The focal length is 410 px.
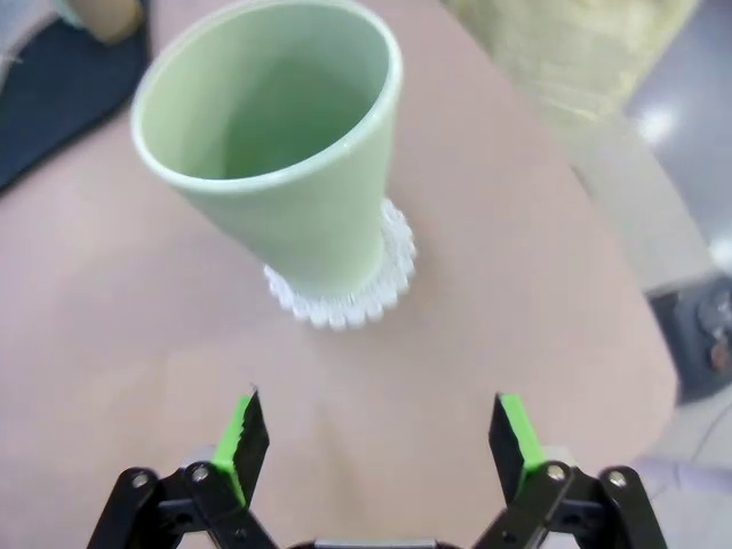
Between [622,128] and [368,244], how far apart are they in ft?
5.244

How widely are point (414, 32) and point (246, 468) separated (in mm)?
358

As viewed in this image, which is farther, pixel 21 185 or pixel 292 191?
pixel 21 185

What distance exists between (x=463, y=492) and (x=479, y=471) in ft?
0.051

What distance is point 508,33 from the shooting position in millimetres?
490

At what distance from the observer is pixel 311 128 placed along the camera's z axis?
0.633 feet

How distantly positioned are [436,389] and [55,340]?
290 millimetres

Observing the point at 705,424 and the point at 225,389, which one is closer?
the point at 225,389

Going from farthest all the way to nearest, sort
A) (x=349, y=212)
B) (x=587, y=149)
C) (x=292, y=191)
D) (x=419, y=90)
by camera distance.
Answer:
(x=587, y=149) > (x=419, y=90) > (x=349, y=212) > (x=292, y=191)

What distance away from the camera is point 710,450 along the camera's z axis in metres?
0.973

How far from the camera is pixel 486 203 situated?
269mm

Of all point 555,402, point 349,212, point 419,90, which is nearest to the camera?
point 349,212

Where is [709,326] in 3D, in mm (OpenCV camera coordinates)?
(727, 81, 667)

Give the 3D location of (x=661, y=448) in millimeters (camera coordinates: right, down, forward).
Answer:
(918, 503, 999)

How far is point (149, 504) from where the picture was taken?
0.298 feet

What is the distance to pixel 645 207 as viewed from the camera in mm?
1215

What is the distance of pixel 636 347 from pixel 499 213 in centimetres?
13.2

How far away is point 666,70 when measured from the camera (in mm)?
1397

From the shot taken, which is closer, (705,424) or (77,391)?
(77,391)

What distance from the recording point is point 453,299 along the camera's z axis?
25.3 cm

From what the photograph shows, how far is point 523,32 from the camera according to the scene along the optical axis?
0.471m

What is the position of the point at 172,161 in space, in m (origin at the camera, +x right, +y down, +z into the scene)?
(-0.071, -0.046, 0.134)

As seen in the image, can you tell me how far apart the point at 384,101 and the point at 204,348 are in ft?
0.673
